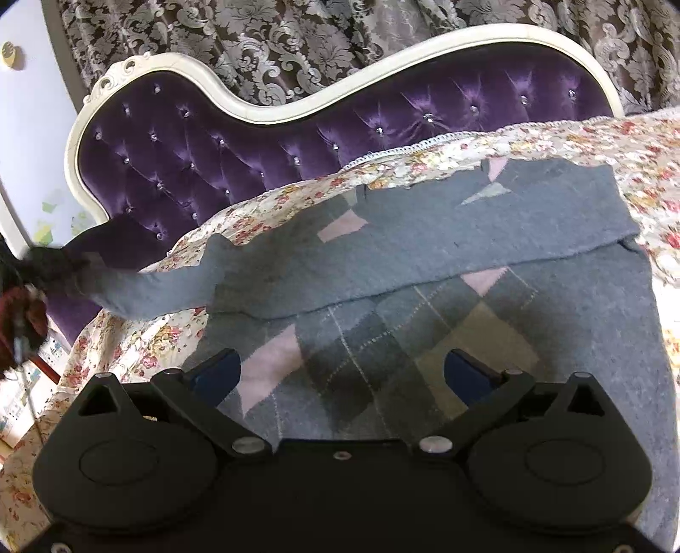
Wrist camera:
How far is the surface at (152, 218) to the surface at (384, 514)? 80.5 centimetres
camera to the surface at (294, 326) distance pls 23.6 centimetres
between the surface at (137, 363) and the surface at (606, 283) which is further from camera the surface at (137, 363)
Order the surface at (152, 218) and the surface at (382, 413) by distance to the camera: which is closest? the surface at (382, 413)
